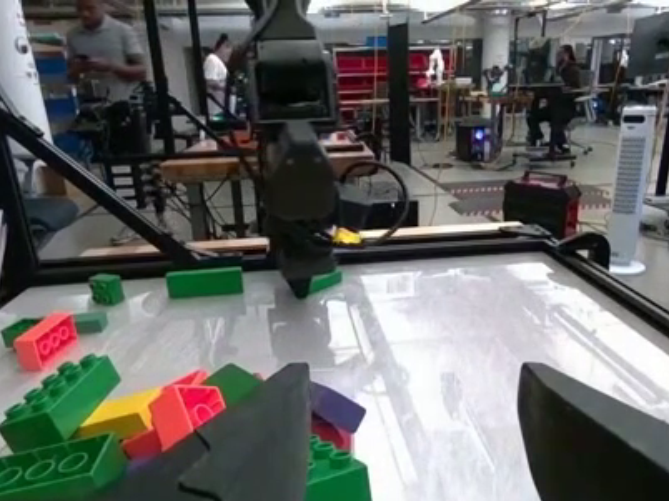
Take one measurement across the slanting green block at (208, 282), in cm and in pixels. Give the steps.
Physical size ≈ 9.0 cm
Edge pixels: (167, 286), (241, 279)
Size in pixels = sqrt((241 - 167)^2 + (286 - 279)^2) = 74 px
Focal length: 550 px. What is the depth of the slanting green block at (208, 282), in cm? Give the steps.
Distance = focal length * physical size / size in pixels = 550 * 9.0 / 74 = 66.9 cm
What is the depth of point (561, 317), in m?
0.58
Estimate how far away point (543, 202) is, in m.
3.12
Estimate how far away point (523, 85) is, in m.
4.36
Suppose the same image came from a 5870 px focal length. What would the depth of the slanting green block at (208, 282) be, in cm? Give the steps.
Distance = focal length * physical size / size in pixels = 5870 * 9.0 / 74 = 713.9 cm
